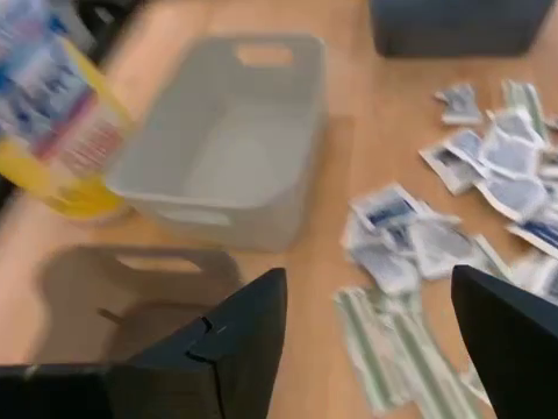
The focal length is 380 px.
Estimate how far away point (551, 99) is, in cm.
37.5
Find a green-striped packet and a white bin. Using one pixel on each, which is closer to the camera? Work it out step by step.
Green-striped packet: at (366, 336), depth ~ 27.0 cm
White bin: at (210, 170), depth ~ 37.3 cm
Comparison: 27.0 < 37.3
Answer: green-striped packet
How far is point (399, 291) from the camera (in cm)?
27.8
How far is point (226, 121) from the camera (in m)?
0.407
